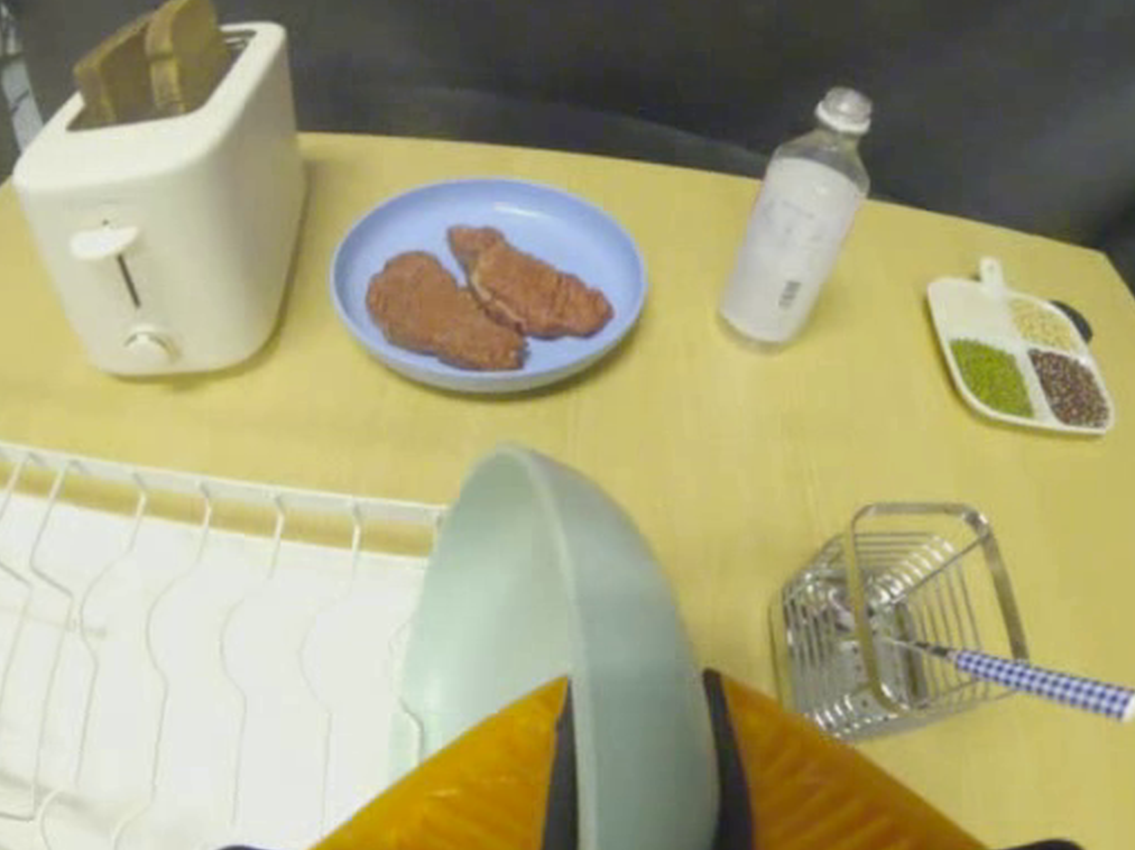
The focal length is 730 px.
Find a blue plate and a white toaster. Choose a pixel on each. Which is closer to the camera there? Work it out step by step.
Blue plate: at (494, 207), depth ~ 51.2 cm
White toaster: at (164, 205), depth ~ 28.2 cm
Depths: 28.2 < 51.2
Answer: white toaster
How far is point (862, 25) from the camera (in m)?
0.603
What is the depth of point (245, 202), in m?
0.334
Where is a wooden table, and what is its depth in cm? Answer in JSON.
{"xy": [685, 463], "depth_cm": 41.0}
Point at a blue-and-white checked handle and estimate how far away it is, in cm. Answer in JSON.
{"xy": [1032, 680], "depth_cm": 22.7}
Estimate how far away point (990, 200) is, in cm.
72.9
